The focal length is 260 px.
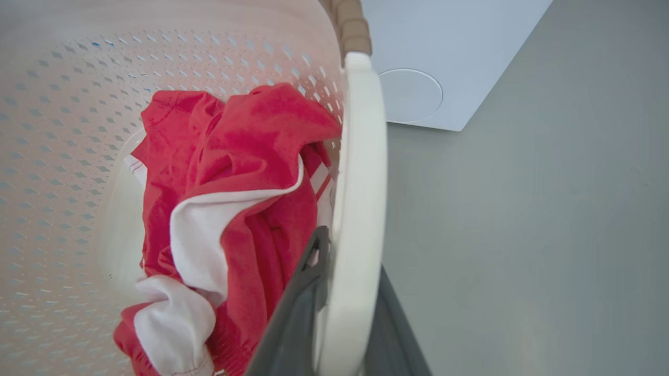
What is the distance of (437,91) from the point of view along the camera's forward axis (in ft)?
1.00

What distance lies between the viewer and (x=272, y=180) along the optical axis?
0.409 feet

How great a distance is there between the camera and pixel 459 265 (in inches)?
13.76

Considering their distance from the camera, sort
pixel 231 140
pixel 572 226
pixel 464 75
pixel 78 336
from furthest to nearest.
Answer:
pixel 572 226 → pixel 464 75 → pixel 78 336 → pixel 231 140

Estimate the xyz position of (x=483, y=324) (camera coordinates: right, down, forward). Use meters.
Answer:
(0.195, 0.175, 0.325)

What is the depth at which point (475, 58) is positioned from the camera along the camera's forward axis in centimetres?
25.1

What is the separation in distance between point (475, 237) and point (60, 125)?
463 mm

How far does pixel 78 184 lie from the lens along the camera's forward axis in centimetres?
20.4

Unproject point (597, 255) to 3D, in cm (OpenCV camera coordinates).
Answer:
(36.0, 8.9, 33.1)

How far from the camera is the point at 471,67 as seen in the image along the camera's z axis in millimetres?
262

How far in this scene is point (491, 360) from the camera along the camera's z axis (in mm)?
311

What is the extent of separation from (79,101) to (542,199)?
54.0 centimetres

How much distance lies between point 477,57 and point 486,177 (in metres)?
0.19

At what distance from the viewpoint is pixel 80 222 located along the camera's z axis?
20.5 centimetres

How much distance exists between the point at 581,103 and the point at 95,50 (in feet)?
2.00

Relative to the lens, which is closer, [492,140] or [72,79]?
[72,79]

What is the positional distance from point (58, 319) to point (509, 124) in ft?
1.85

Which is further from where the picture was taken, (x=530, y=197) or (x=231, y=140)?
(x=530, y=197)

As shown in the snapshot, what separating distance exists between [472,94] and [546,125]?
194 mm

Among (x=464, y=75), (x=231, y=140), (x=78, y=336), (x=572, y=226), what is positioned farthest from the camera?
(x=572, y=226)

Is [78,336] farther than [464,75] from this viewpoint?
No

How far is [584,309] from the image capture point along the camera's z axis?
1.030 ft

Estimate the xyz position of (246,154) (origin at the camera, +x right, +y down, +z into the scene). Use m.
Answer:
(-0.043, -0.017, 0.127)
